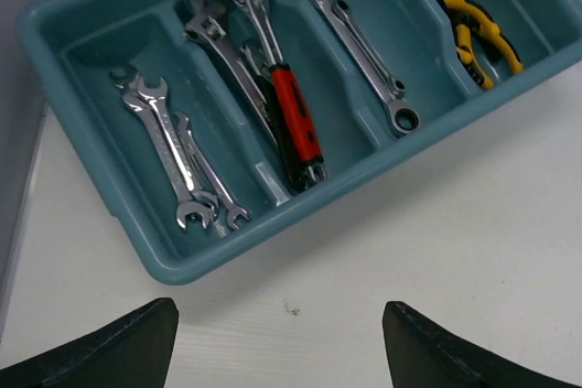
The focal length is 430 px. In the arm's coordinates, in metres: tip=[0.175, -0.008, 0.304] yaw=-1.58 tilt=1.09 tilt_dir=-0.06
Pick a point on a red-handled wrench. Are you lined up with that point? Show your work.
Red-handled wrench: at (295, 120)
Spot straight below the gripper: (262, 334)
Offset right in the image ≈ 0.029 m
Offset up in the image ≈ 0.212 m
Image right, in the arm's axes = (cos(yaw), sin(yaw)) = (cos(-1.58), sin(-1.58)) = (-0.009, -1.000)
Image up, in the arm's axes = (-sin(yaw), cos(yaw)) = (1.000, -0.009)
Move = offset right × image right + offset up × image up = 0.029 × (-0.009, -1.000) + 0.212 × (1.000, -0.009) = (0.212, -0.031) m
Goal = tip + move = (0.175, -0.008) + (0.212, -0.031) = (0.387, -0.039) m
Length of the move = √(0.212² + (-0.031)²) = 0.214 m
Lined up (within 0.02 m)? 0.214 ≥ 0.02, so no
